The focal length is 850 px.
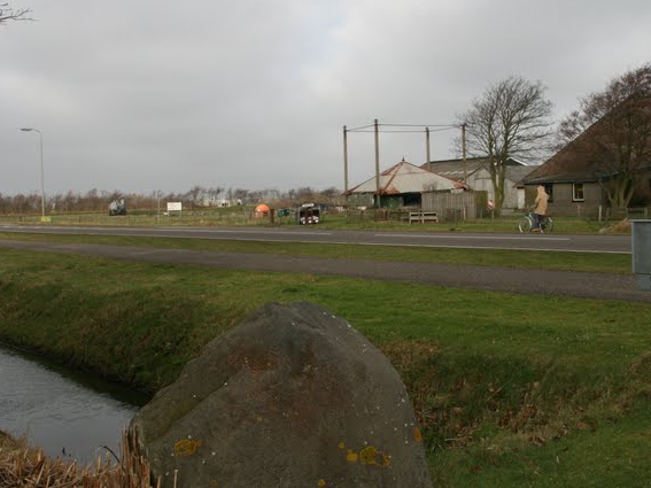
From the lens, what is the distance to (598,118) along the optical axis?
48.6 m

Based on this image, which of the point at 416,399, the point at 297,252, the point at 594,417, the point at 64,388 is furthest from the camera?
the point at 297,252

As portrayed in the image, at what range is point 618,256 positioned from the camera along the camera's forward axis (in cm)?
2132

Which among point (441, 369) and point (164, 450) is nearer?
point (164, 450)

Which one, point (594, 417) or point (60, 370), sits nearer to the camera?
point (594, 417)

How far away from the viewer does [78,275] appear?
26.0 metres

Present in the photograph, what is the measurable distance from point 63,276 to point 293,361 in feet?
72.6

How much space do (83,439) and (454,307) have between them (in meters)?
6.47

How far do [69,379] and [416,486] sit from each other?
44.1ft

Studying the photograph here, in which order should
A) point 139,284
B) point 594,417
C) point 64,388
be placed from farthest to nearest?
point 139,284 → point 64,388 → point 594,417

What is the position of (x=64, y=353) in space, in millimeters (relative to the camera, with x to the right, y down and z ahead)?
(-5824, 2458, 19545)

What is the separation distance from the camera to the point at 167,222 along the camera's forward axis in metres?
63.3

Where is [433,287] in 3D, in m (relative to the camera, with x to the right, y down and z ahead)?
(2.24, 0.91, 17.47)

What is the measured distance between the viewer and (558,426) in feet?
27.2

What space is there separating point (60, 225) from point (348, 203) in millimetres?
21617

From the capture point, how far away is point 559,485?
6252 millimetres

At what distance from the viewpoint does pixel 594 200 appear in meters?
56.7

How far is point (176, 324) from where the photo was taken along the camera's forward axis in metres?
17.9

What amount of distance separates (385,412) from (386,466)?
1.11 ft

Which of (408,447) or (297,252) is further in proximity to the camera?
(297,252)

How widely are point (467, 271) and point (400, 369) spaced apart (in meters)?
8.21

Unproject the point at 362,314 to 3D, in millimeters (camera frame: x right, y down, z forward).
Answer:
(659, 1243, 15005)

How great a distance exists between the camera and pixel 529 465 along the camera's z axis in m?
6.95
